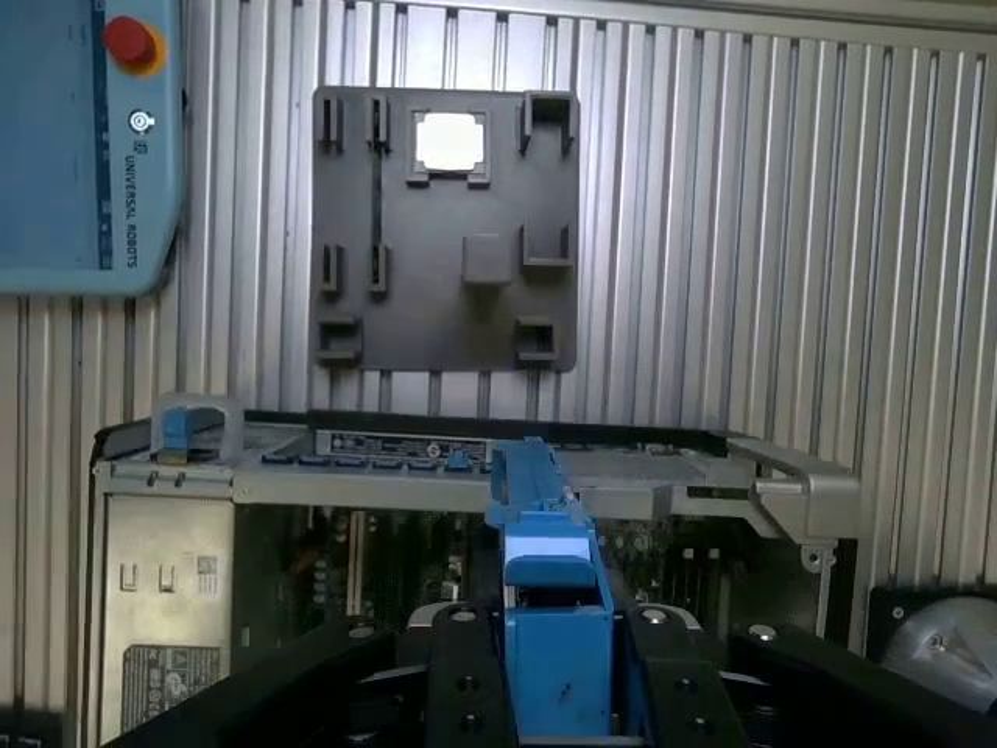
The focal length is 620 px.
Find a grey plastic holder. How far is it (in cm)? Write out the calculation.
Pixel: (444, 198)
Edges: (443, 370), (447, 91)
Apparent size = sqrt((447 - 443)^2 + (370 - 91)^2) = 279 px
Real size ≈ 21.4 cm
Distance = focal length * real size / apparent size = 620 * 21.4 / 279 = 47.6 cm
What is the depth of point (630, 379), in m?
0.497
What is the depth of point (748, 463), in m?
0.411
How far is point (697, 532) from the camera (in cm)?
48.7
